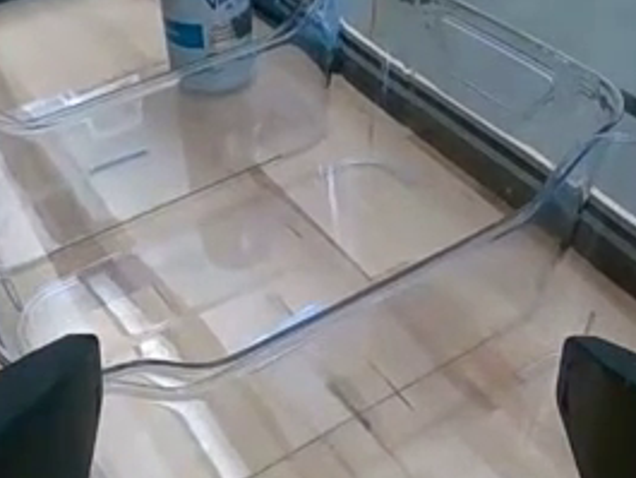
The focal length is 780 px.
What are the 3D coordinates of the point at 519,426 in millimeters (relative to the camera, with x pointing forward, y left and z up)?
(327, -82, -77)

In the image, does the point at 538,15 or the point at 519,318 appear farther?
the point at 538,15

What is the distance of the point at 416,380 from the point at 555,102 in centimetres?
13.4

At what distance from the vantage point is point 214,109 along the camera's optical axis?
1.489ft

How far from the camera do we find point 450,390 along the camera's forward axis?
34.1cm

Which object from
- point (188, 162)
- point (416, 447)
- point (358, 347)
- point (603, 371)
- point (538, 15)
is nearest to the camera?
point (603, 371)

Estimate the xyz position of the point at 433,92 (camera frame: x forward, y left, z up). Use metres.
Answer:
(0.474, -0.068, 0.087)

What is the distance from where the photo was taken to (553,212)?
33.4cm

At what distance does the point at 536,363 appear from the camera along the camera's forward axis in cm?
35.1

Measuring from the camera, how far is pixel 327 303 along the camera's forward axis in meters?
0.381

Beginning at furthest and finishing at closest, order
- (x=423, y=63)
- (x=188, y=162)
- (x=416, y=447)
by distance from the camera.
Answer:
(x=188, y=162)
(x=423, y=63)
(x=416, y=447)

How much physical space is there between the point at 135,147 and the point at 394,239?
0.553 ft

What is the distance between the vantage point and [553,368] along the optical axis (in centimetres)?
34.8

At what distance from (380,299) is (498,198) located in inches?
7.13

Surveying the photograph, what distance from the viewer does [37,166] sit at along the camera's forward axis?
18.34 inches

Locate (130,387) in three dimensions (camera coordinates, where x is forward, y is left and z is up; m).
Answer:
(0.218, 0.053, -0.042)

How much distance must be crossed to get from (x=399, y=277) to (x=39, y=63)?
1.306 feet

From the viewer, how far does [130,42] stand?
582 millimetres

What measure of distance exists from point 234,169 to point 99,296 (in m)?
0.119

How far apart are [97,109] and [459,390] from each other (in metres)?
0.208

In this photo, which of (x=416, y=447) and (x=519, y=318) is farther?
(x=519, y=318)

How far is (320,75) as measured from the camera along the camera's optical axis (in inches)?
18.55
